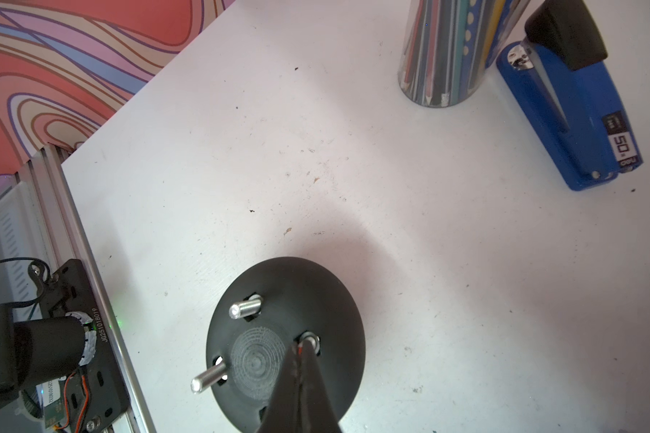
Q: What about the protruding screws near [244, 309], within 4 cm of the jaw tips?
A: no
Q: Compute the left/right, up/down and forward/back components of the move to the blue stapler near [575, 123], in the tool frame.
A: right 22.9 cm, up 6.1 cm, forward 15.5 cm
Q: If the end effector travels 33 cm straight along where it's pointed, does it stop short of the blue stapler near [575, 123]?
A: no
